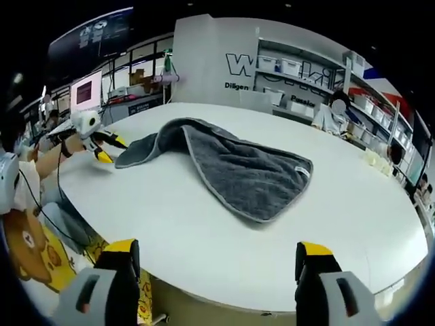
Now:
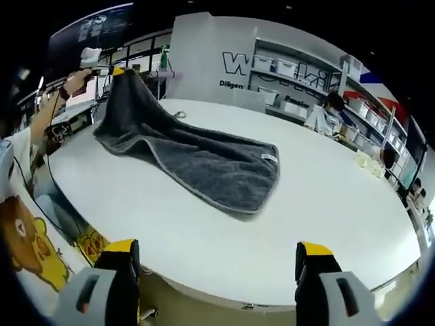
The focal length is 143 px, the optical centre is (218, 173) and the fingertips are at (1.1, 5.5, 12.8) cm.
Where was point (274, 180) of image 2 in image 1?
[298, 193]
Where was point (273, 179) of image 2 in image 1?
[296, 192]
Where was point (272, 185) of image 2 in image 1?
[294, 198]
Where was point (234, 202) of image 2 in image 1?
[246, 207]
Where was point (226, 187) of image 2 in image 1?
[243, 192]
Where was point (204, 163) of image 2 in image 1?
[229, 167]
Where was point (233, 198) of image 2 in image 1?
[247, 204]
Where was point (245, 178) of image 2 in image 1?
[266, 187]
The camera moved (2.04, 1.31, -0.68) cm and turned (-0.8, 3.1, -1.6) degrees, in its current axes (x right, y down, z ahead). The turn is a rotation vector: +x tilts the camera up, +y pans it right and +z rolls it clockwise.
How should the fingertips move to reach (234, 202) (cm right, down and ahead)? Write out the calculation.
Same point in image 1: (246, 207)
Lens distortion: too large to triangulate
Depth by eye ≈ 25.3 cm
Right of the camera = (x − centre x) × depth ÷ focal length = (234 − 218) × 25.3 ÷ 143 = 2.8 cm
Down from the camera = (y − centre y) × depth ÷ focal length = (202 − 173) × 25.3 ÷ 143 = 5.1 cm
From the fingertips = (right, down, depth) − fingertips = (2.8, 5.1, 25.3) − (1.1, 5.5, 12.8) = (1.7, -0.4, 12.5) cm
Between the fingers? no
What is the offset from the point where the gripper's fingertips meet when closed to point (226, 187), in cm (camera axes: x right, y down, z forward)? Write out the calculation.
Same point in image 1: (243, 192)
Lens distortion: too large to triangulate
Depth by eye ≈ 28.1 cm
Right of the camera = (x − centre x) × depth ÷ focal length = (226 − 218) × 28.1 ÷ 143 = 1.6 cm
Down from the camera = (y − centre y) × depth ÷ focal length = (187 − 173) × 28.1 ÷ 143 = 2.8 cm
From the fingertips = (right, down, depth) − fingertips = (1.6, 2.8, 28.1) − (1.1, 5.5, 12.8) = (0.5, -2.7, 15.3) cm
Between the fingers? no
